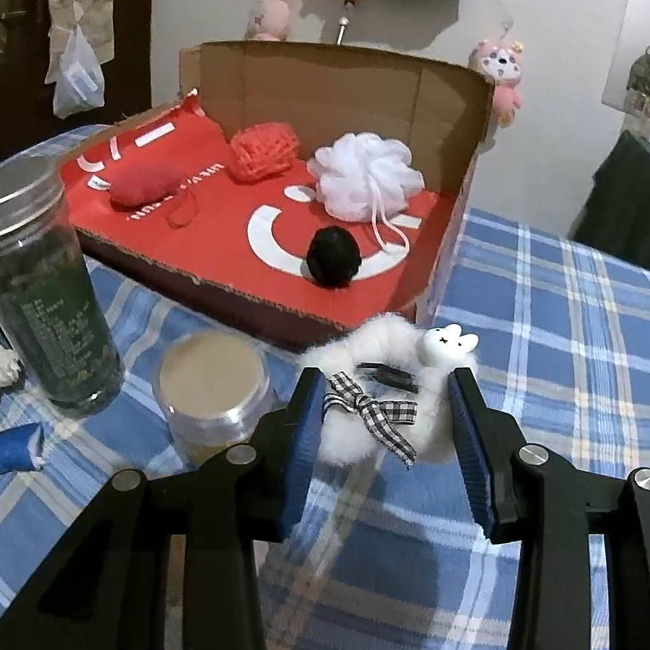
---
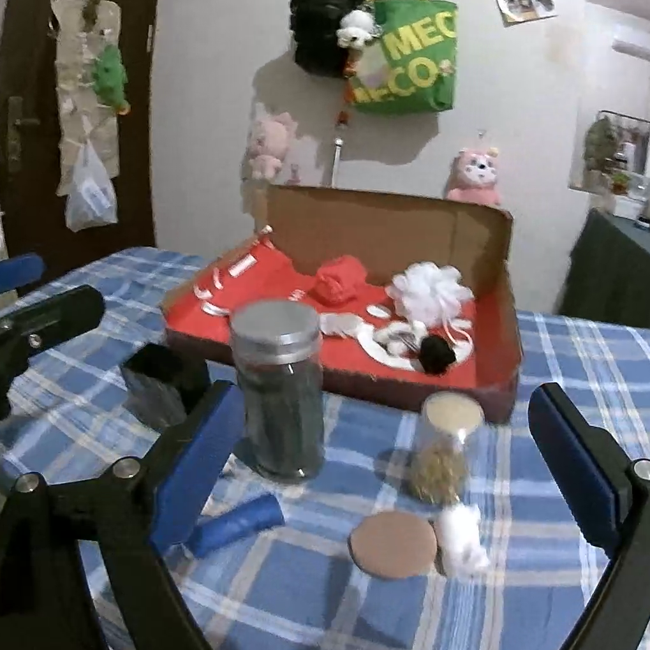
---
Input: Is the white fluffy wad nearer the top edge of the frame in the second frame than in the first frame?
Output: no
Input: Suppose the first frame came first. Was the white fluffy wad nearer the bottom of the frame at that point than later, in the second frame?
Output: no
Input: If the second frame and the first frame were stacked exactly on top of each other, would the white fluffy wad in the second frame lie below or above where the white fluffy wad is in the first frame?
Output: below
